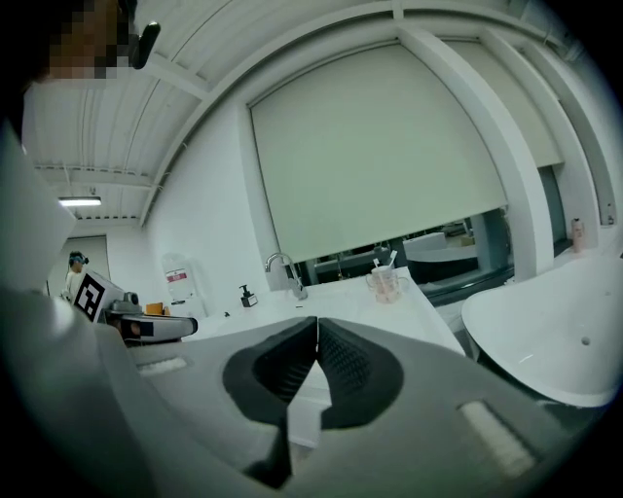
Q1. Compared with the spot at pixel x=276, y=228, is the spot at pixel x=357, y=285 closer to the camera? True or false?
A1. True.

Q2. The spot at pixel x=411, y=231 vs the spot at pixel x=421, y=280, which is nearer the lens?
A2. The spot at pixel x=411, y=231.

Q3. Looking at this photo, what's the depth of the spot at pixel x=384, y=153, in cm?
A3. 74.9 centimetres.

Q4. Give me the range from the camera to the spot at pixel x=409, y=175. Report lengths in cm.
A4. 71.0 centimetres.

Q5. The spot at pixel x=327, y=176 is how far from the camera, in cm?
A5. 89.3 centimetres.

